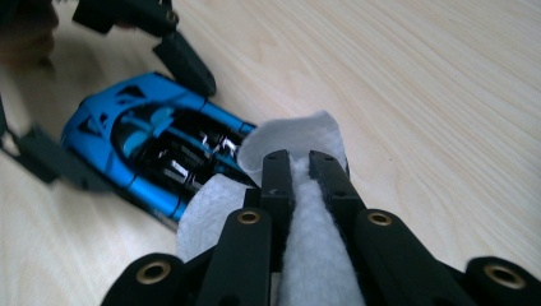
the point at (301, 170) depth (from camera) - 0.106 metres.
the point at (308, 42) ↔ the white wipe seen at (306, 254) distance - 0.191 metres.
sensor-to-point at (225, 55) distance - 0.203 metres.
the white wipe seen at (306, 254) z distance from camera - 0.065 metres.
the point at (364, 59) behind the point at (341, 282) (depth) - 0.155 metres.
